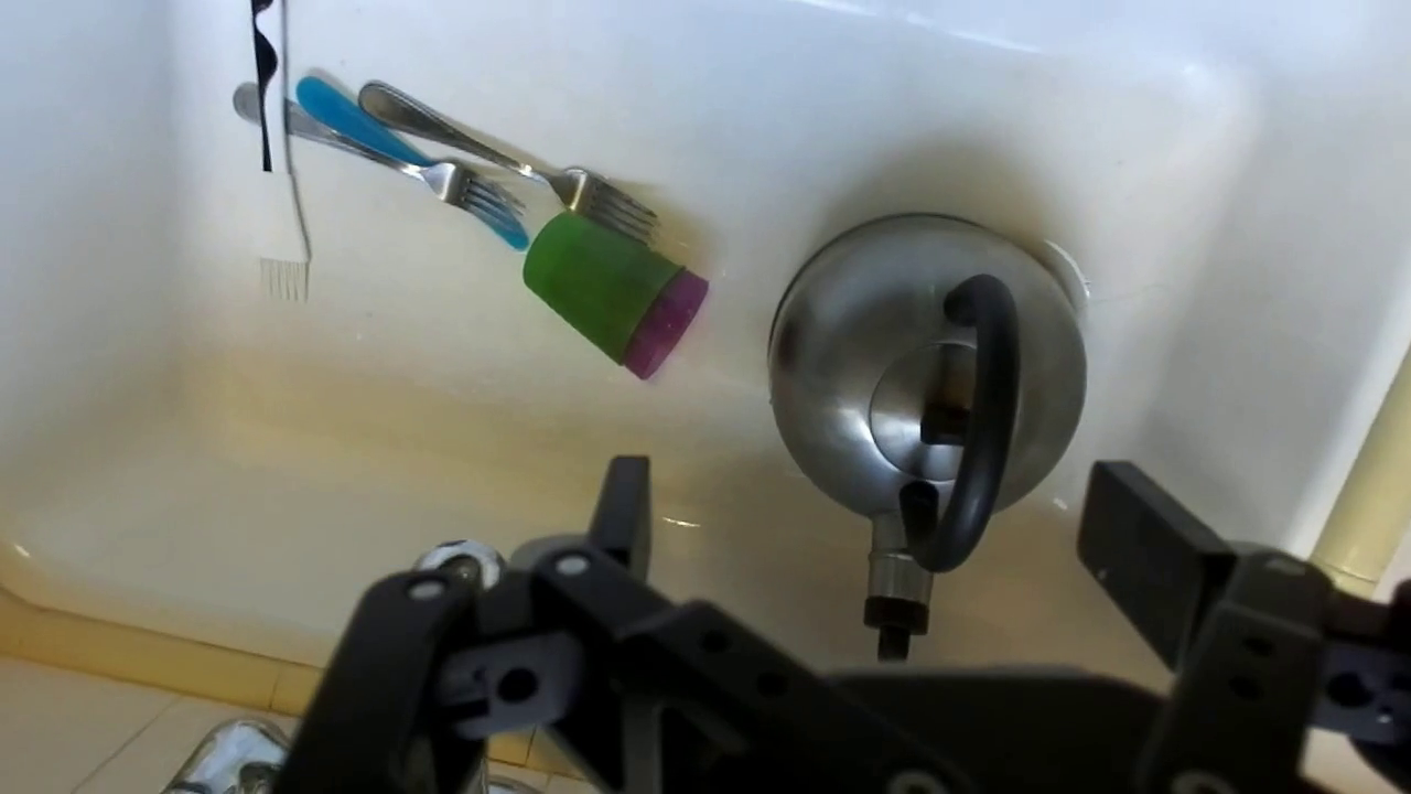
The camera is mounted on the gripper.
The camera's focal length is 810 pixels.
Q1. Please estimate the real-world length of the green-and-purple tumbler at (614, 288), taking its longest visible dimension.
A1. 11.6 cm

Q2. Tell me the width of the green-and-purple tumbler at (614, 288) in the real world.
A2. 6.7 cm

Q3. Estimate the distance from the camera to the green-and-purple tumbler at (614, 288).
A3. 49.1 cm

